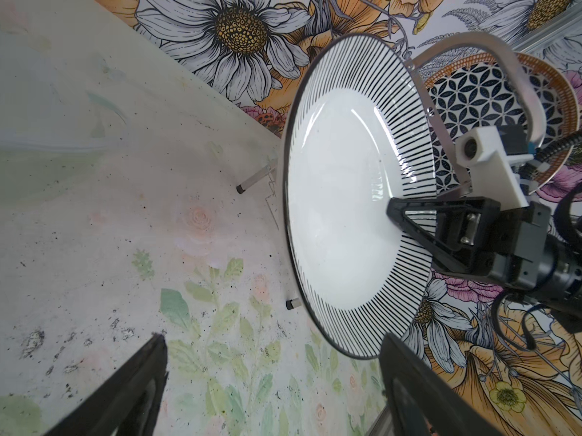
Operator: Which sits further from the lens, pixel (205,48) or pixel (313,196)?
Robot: pixel (205,48)
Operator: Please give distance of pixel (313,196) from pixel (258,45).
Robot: 459mm
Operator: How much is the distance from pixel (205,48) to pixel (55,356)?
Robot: 507mm
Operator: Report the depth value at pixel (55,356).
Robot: 191mm
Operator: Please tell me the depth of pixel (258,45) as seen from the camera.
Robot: 496mm
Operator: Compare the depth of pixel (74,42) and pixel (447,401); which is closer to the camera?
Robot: pixel (447,401)
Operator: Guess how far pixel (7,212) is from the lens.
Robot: 195mm
